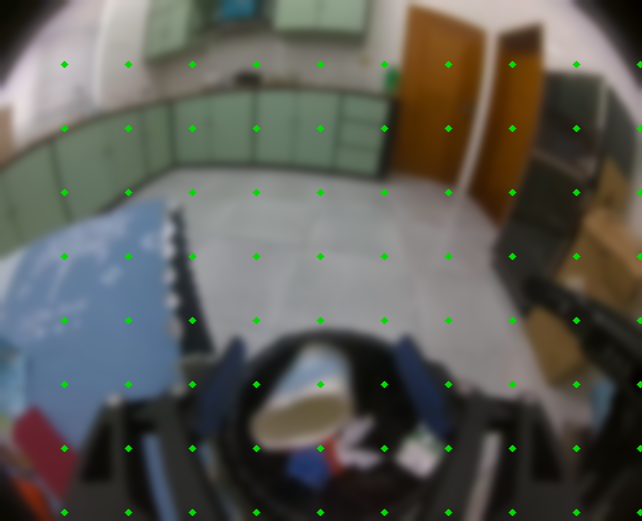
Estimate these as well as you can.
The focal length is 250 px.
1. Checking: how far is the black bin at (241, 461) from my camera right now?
0.24 m
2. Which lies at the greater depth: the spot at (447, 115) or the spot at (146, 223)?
the spot at (447, 115)
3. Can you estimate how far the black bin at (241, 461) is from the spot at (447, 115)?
2.84 m
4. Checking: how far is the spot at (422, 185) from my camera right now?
2.14 m
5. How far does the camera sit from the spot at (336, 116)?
1.66 m
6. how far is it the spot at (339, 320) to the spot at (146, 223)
0.67 m
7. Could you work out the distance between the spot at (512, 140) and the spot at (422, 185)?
1.10 m
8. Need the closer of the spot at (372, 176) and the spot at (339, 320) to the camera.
the spot at (339, 320)
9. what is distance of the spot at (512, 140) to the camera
1.53 m
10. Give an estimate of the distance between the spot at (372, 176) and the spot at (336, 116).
0.60 m
